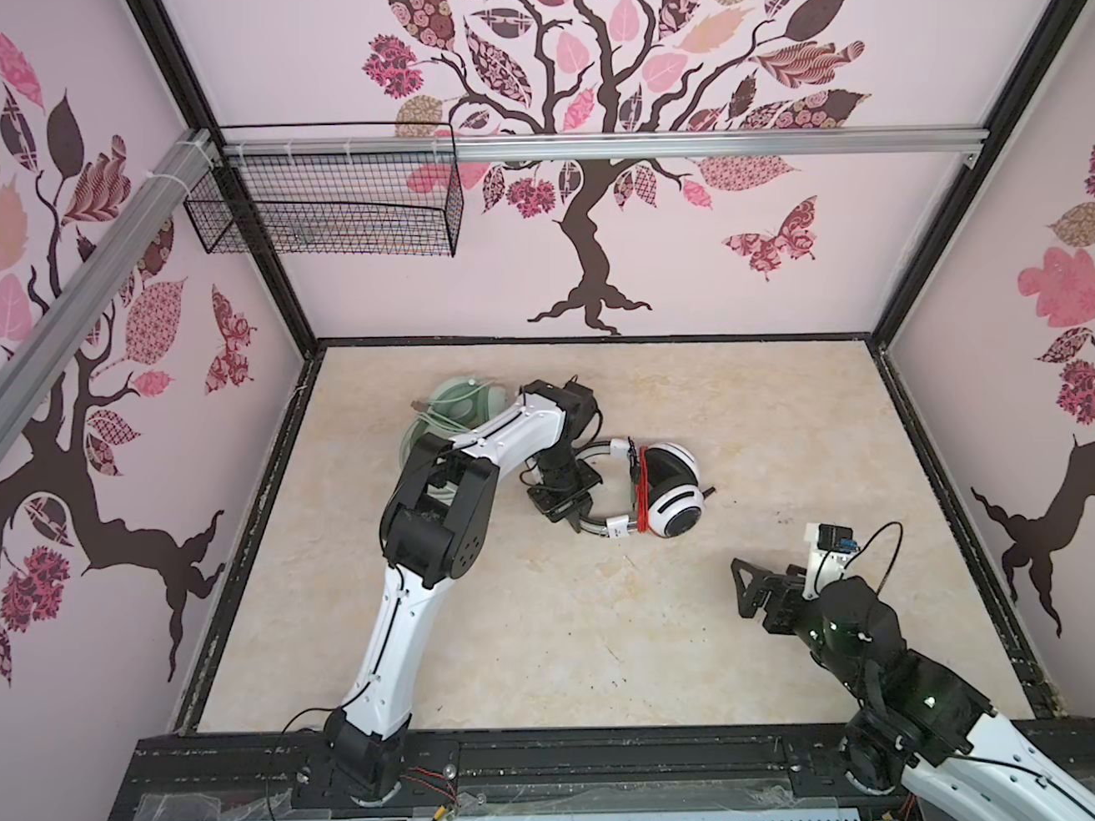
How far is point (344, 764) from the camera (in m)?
0.65
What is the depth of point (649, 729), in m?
0.80
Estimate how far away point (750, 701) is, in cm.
81.4
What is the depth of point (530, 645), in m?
0.86
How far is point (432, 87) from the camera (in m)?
0.88
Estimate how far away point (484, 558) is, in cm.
94.4
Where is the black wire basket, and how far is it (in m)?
(413, 205), 0.810 m
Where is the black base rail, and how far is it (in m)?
(195, 773), 0.768 m
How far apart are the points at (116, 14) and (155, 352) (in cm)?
42.1
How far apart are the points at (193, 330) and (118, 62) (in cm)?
34.8
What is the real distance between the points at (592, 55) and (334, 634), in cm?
90.3
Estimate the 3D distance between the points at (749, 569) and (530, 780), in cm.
38.0
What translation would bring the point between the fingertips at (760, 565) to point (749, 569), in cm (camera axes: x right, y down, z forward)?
-3.6, -1.4, -6.9
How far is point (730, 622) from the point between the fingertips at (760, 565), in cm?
12.0
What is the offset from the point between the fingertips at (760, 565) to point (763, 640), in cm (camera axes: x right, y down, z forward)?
1.7, 11.9, 4.2
